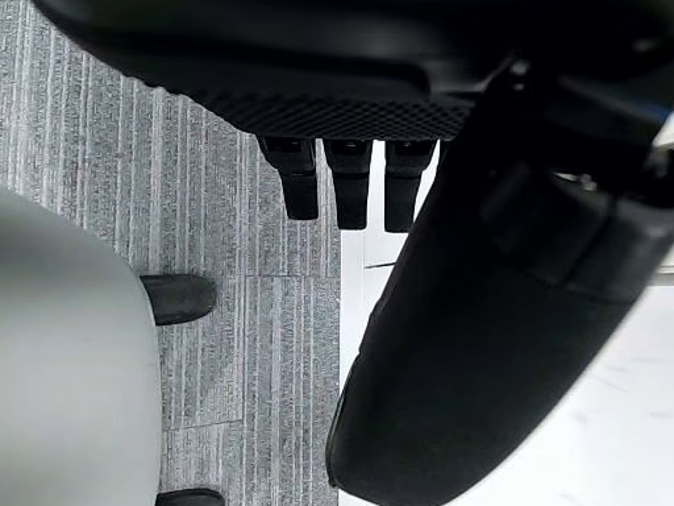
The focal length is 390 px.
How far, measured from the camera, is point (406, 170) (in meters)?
0.124

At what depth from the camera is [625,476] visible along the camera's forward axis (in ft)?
0.671

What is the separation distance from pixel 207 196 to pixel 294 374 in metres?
0.301

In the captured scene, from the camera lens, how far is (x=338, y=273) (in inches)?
25.90

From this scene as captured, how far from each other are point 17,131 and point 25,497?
23.74 inches

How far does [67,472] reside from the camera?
0.306 feet

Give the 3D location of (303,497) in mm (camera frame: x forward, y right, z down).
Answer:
(606, -50, 375)

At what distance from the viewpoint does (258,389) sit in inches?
23.60

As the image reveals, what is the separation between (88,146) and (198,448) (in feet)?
1.436

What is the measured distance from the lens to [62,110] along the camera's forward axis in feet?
1.818

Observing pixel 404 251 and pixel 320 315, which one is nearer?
pixel 404 251

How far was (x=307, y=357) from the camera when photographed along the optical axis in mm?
628

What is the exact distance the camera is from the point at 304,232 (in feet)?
2.112

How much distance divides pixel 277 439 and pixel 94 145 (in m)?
0.489

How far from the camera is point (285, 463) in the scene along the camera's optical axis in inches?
23.71

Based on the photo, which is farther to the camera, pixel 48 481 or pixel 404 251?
pixel 48 481

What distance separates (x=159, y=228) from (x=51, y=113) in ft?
0.638

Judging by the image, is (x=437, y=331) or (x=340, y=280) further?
(x=340, y=280)

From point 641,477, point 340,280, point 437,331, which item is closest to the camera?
point 437,331

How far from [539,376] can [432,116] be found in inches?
1.90

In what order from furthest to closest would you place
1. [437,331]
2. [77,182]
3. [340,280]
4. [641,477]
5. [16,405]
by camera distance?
[340,280]
[77,182]
[641,477]
[16,405]
[437,331]

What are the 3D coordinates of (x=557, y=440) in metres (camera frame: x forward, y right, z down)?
(0.249, 0.149, 0.126)

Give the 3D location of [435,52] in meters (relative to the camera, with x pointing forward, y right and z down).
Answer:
(0.045, 0.012, -0.023)
